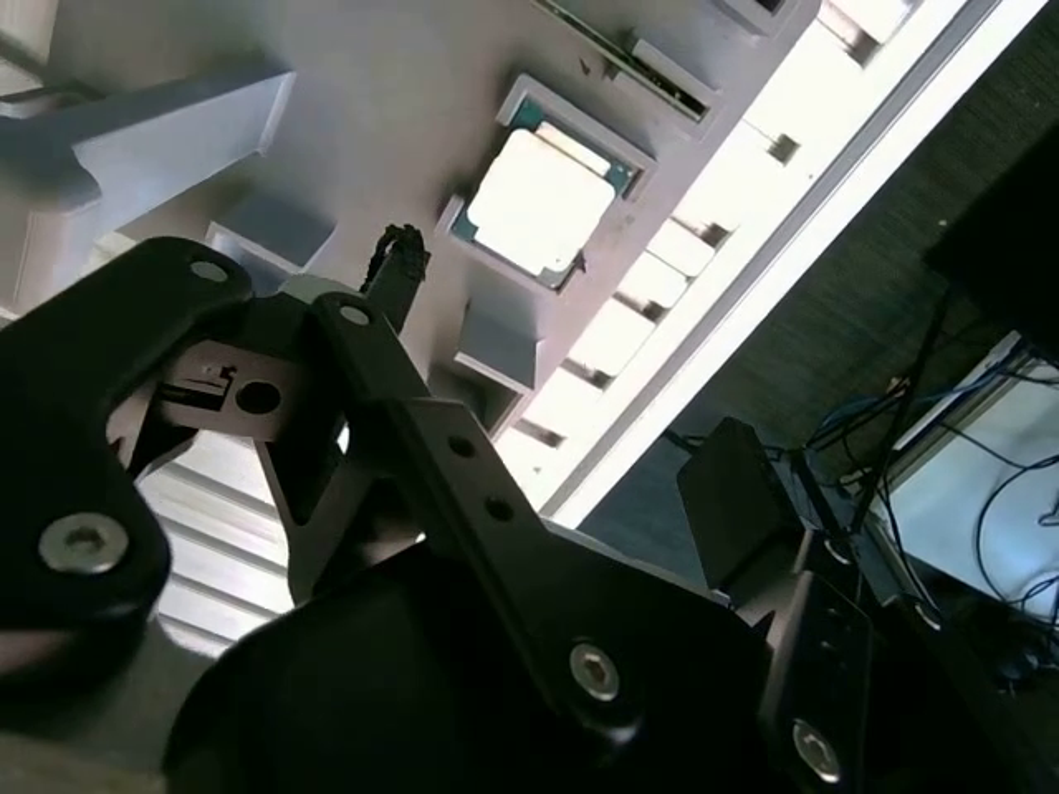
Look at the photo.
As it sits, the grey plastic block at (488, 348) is 1.8 inches tall.
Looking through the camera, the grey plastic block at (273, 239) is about 9.0 inches away.
